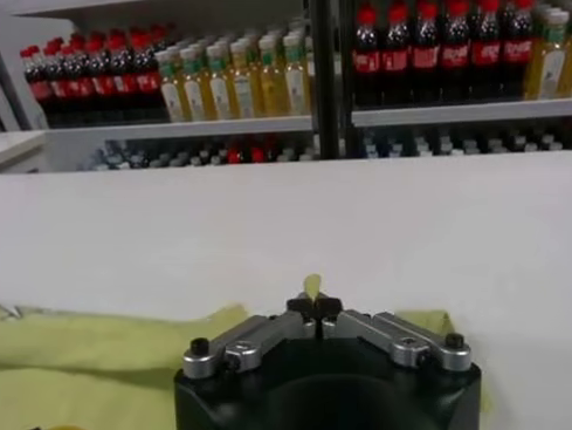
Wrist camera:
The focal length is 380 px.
### Depth estimate for the point at (152, 176), please.
59.9 cm.

### camera to the point at (179, 91) distance pls
108.7 cm.

### what is distance of the point at (400, 62) to the camera
93.9 cm.

### Can you tell how far the point at (352, 289) is from the camera?
32.1 cm.

### Tell me the distance from the viewpoint to the point at (48, 238).
46.8 cm.

### Along the viewing direction, how far away is the point at (53, 56)?
112.6 cm.

### For the log: distance between the point at (152, 176) and the point at (48, 238)?
17.6 cm.

### How far apart, point to point, are the point at (254, 103) and the point at (400, 62)?
39.7 cm.

